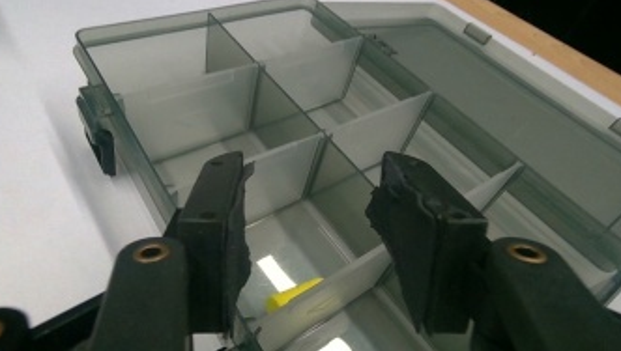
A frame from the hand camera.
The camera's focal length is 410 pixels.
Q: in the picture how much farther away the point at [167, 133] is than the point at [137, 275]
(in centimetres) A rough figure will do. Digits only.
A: 11
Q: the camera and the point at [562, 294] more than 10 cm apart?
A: no
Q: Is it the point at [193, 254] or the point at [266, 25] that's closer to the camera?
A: point at [193, 254]
